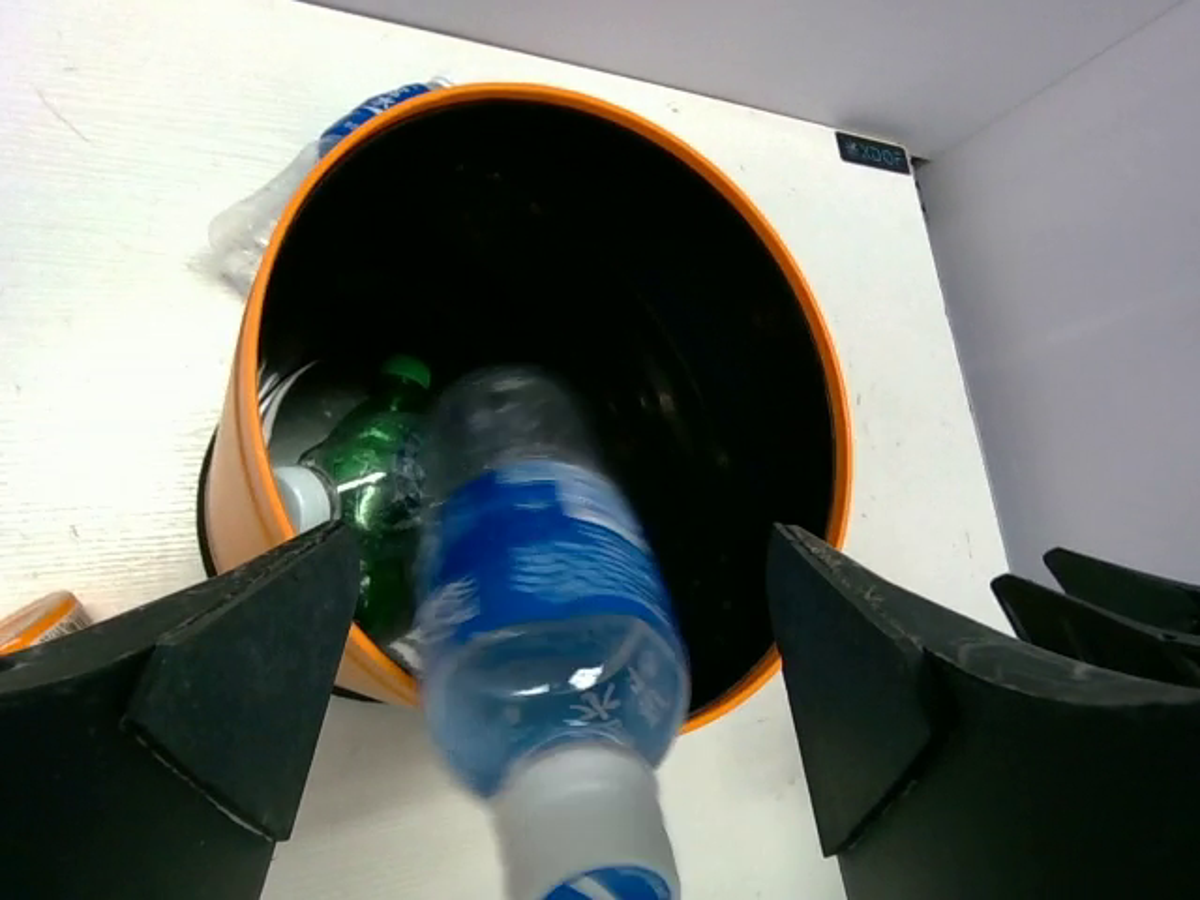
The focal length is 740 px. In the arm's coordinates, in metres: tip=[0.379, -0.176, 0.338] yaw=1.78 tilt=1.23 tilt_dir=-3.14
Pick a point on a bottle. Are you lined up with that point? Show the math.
Bottle: at (552, 647)
Spot straight below the gripper: (453, 576)
Error right in the picture: about 0.016 m
Error up in the picture: about -0.020 m
Picture right, in the arm's axes = (cos(yaw), sin(yaw)) = (cos(1.78), sin(1.78)) = (-0.208, 0.978)
Picture up, in the arm's axes = (-sin(yaw), cos(yaw)) = (-0.978, -0.208)
Move = error right * picture right + error up * picture up = 0.016 * (-0.208, 0.978) + (-0.020) * (-0.978, -0.208) = (0.016, 0.020) m
Goal = tip + move = (0.379, -0.176) + (0.016, 0.020) = (0.395, -0.156) m
Distance to move = sqrt(0.016^2 + 0.020^2) = 0.026 m
Lined up (within 0.02 m)? 0.026 >= 0.02, so no
